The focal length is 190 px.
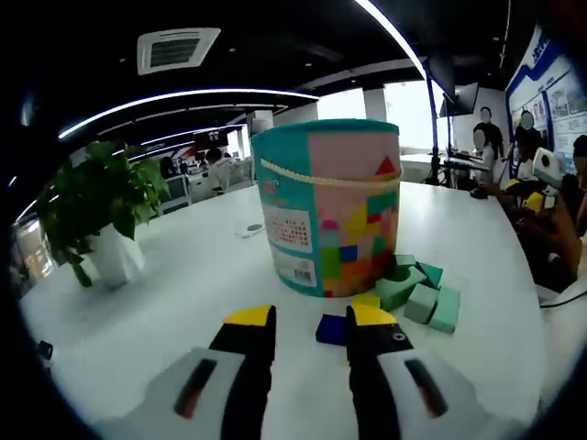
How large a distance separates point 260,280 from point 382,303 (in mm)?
175

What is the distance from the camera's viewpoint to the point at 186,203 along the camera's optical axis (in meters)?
2.208

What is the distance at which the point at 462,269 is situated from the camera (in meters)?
0.223

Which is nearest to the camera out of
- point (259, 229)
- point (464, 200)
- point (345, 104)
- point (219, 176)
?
point (259, 229)

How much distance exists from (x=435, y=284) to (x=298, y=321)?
16.2 centimetres

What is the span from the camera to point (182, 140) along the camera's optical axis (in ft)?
15.875

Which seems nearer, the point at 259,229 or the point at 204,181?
the point at 259,229

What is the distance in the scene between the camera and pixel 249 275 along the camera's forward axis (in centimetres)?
28.8

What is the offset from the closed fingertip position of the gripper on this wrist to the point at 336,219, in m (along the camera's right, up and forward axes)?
(0.031, 0.054, 0.063)

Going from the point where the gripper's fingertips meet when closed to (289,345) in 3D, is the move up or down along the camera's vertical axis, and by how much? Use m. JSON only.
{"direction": "down", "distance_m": 0.074}

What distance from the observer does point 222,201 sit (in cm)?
81.7

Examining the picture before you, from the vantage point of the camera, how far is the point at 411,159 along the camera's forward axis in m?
2.121

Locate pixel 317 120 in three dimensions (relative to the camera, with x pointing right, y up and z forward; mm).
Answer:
(10, 90, 153)

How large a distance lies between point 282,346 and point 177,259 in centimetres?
31.9

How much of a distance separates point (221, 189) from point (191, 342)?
2.471 meters

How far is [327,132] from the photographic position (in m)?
0.156

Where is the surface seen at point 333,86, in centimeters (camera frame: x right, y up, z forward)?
(75.3, 385.4, 444.7)

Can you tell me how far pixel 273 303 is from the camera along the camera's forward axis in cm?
22.8

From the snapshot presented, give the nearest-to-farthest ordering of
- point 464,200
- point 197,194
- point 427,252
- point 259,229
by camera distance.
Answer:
point 427,252
point 259,229
point 464,200
point 197,194

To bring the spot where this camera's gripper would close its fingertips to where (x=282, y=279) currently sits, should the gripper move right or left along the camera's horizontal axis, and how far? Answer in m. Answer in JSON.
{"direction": "left", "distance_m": 0.032}

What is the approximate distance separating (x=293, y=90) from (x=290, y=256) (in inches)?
216.99

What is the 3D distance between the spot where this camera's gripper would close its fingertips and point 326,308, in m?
0.105

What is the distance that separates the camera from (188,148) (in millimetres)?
5093

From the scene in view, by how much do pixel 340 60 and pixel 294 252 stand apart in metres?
4.484

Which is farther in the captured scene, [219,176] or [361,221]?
[219,176]

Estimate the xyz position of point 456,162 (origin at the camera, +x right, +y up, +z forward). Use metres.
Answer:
(0.731, 0.293, 0.700)

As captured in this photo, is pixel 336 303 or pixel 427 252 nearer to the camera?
pixel 336 303
